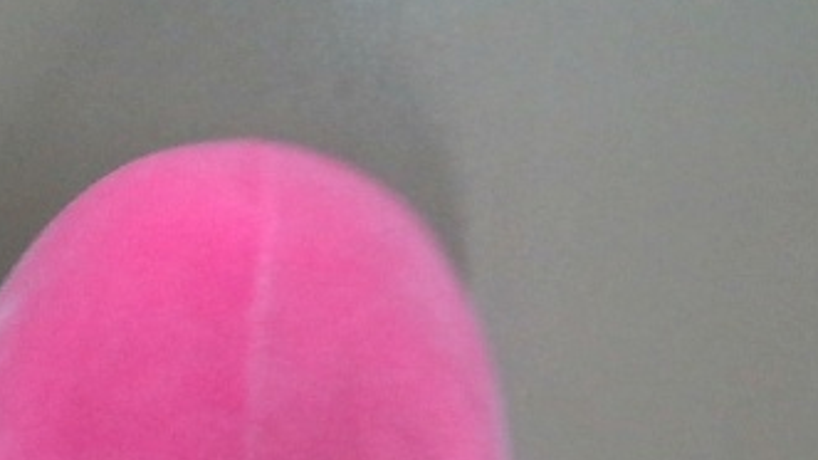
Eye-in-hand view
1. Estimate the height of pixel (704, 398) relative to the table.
0.0 inches
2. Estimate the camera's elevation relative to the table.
10.9 inches
